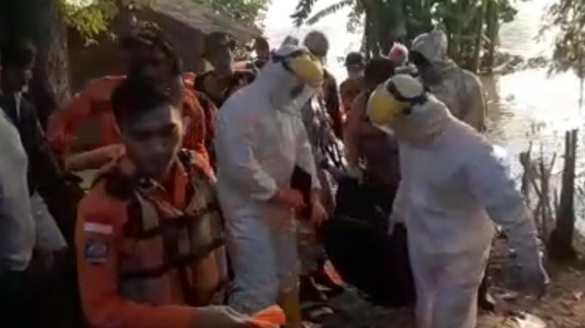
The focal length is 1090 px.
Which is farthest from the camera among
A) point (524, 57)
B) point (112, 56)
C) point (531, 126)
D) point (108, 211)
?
point (524, 57)

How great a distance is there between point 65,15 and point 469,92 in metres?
4.10

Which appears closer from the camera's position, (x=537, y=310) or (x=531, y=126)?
(x=537, y=310)

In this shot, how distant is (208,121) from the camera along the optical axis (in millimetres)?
6787

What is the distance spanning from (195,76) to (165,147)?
516 cm

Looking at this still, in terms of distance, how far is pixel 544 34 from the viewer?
582 inches

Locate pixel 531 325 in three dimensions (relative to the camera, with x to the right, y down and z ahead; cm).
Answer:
(155, 105, 705)

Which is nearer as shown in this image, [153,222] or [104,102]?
[153,222]

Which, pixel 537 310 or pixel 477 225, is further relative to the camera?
pixel 537 310

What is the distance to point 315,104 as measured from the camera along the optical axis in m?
7.93

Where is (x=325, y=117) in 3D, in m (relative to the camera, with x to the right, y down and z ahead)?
(0.24, -0.35, 8.11)

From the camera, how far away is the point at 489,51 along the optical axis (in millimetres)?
29859

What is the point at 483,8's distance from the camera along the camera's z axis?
2465cm

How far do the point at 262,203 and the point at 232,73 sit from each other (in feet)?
6.94

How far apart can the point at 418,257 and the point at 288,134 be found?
99cm

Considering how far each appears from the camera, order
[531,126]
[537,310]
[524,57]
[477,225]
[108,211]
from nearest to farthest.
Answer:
[108,211] → [477,225] → [537,310] → [531,126] → [524,57]

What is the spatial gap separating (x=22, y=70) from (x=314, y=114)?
2.79m

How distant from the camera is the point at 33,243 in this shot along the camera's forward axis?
4.26 m

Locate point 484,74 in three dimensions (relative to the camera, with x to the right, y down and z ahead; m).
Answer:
(5.57, -2.60, 31.46)

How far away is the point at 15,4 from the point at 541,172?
470 cm

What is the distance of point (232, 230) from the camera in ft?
18.7

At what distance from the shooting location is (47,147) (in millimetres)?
5208

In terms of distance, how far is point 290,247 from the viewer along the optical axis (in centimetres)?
598
